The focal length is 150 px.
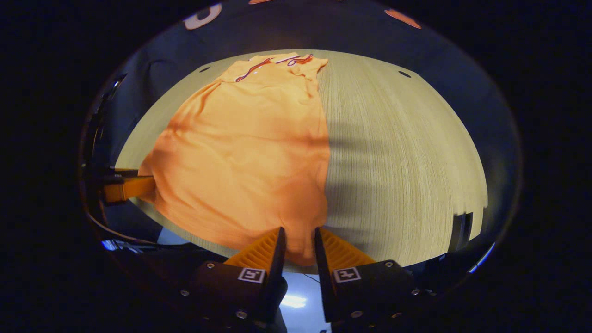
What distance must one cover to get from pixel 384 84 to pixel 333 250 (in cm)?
39.6

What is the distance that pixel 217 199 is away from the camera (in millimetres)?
155

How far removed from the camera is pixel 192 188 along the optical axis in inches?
6.33

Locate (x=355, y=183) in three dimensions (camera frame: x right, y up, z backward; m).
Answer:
(0.066, -0.016, -0.159)

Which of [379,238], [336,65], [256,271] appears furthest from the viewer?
[336,65]

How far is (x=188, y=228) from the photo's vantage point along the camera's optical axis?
141 mm

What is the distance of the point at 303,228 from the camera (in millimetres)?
139

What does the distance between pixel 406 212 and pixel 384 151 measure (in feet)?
0.313

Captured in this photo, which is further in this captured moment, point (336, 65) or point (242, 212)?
point (336, 65)

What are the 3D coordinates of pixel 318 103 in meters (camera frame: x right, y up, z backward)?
(0.035, 0.124, -0.220)

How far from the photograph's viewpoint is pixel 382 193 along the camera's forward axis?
15.0 cm

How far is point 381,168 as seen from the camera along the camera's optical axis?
16.4 cm

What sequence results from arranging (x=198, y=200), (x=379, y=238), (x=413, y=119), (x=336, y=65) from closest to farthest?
(x=379, y=238), (x=198, y=200), (x=413, y=119), (x=336, y=65)

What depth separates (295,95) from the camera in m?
0.228

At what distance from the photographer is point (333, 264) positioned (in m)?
0.079

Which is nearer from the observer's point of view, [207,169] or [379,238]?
[379,238]

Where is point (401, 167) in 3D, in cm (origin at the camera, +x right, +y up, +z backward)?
(13.9, 0.4, -16.2)

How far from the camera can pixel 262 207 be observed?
0.151 m

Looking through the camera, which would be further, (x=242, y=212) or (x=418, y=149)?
(x=418, y=149)

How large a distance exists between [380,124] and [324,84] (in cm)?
15.1

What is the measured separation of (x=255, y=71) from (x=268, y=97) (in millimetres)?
170

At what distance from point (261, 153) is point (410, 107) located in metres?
0.316

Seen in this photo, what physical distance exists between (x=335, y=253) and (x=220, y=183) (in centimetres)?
15.0
